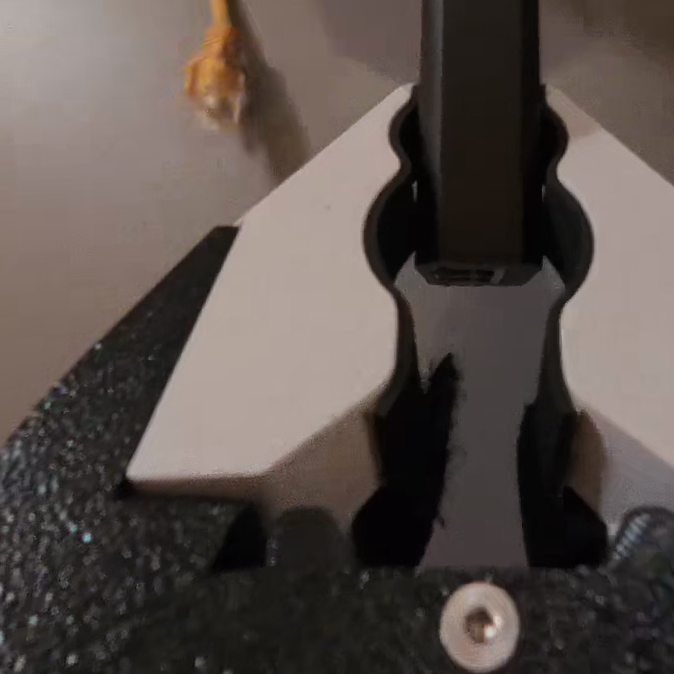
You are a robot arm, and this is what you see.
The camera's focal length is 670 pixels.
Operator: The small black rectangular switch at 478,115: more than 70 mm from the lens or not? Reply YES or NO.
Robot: YES
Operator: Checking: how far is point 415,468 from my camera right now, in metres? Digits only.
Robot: 0.177
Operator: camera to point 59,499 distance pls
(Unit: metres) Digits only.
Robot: 0.074
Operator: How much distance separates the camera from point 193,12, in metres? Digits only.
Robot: 0.226
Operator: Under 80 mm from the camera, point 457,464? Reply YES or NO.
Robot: NO
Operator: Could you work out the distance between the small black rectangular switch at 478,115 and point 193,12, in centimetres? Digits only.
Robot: 16.5
